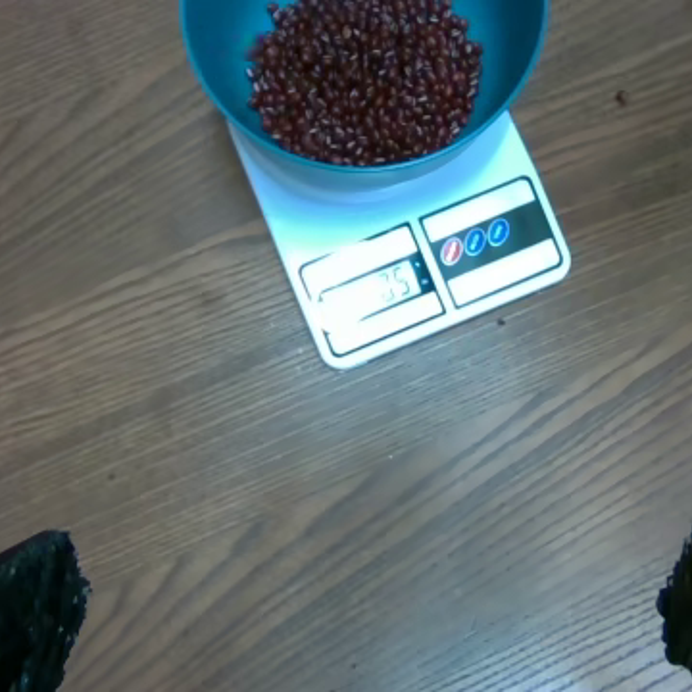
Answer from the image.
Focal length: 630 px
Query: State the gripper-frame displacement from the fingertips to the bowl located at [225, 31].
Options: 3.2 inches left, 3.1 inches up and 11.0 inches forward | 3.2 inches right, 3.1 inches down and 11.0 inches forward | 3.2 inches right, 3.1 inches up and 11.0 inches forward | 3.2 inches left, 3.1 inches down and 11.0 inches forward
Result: 3.2 inches left, 3.1 inches up and 11.0 inches forward
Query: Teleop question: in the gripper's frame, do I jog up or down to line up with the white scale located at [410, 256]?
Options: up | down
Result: down
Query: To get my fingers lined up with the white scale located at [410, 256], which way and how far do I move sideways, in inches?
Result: 0.5 inches right
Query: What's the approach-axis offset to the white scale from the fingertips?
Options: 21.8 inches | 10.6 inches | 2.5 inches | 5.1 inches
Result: 10.6 inches
